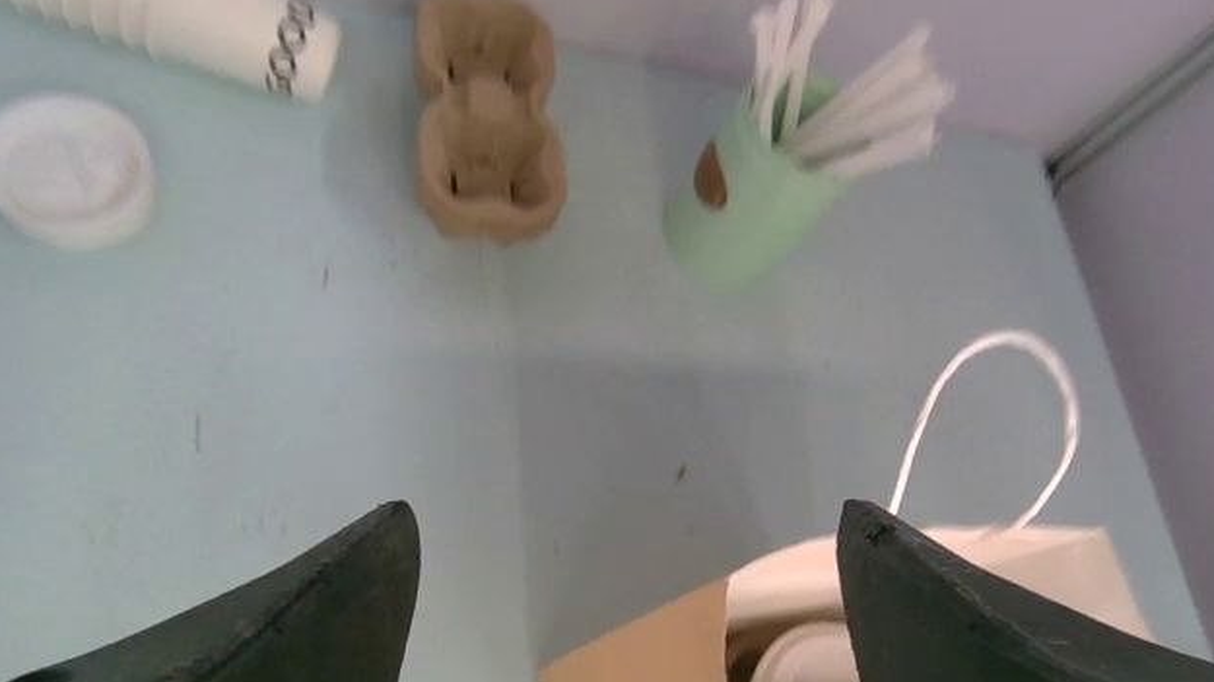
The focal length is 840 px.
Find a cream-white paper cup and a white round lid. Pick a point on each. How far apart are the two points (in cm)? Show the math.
Cream-white paper cup: at (234, 26), depth ≈ 56.4 cm
White round lid: at (63, 152), depth ≈ 51.8 cm
Offset in the image plane ≈ 13.2 cm
Depth offset = 56.4 - 51.8 = 4.6 cm
Distance = √(offset in the image plane² + depth offset²) = √(13.2² + 4.6²) = 14.0 cm
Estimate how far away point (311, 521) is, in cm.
52.3
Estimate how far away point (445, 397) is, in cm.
58.9
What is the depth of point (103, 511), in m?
0.482
